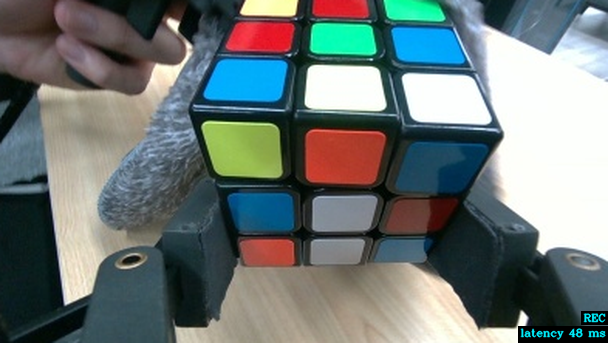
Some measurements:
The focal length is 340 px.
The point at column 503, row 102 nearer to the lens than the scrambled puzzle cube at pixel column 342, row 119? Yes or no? no
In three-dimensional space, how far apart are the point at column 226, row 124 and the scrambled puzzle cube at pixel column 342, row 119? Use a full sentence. The real-world distance between the point at column 226, row 124 and the scrambled puzzle cube at pixel column 342, row 119 is approximately 0.022m.
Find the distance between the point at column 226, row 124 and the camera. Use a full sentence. From the lens, the point at column 226, row 124 is about 0.065m away.
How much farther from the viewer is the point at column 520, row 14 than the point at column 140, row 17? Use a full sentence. Compared with the point at column 140, row 17, the point at column 520, row 14 is farther from the lens by 1.140m.
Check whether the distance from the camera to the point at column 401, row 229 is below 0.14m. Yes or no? yes
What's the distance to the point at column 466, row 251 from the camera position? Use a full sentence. The estimated depth of the point at column 466, row 251 from the camera is 0.078m.
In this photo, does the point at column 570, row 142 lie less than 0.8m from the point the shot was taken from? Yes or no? yes
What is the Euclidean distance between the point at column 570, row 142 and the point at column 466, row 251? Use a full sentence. The direct distance between the point at column 570, row 142 and the point at column 466, row 251 works out to 0.324m.
